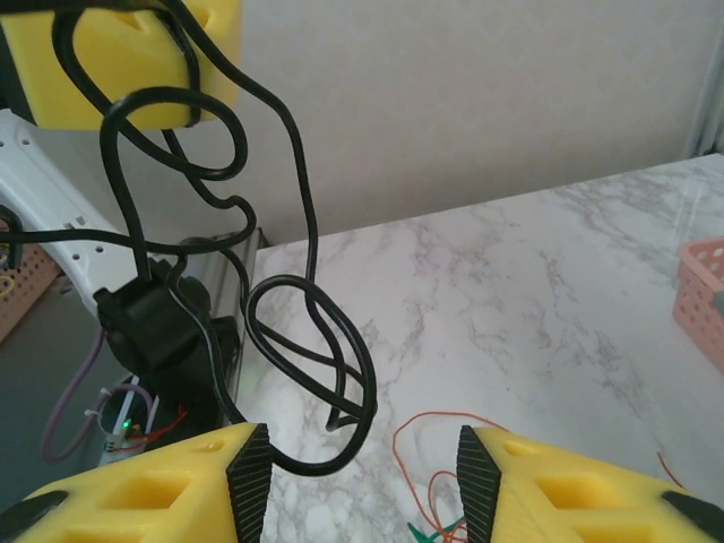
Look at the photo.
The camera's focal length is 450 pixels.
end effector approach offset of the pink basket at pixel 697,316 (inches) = 11
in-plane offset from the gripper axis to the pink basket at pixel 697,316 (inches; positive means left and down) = (-12, 5)
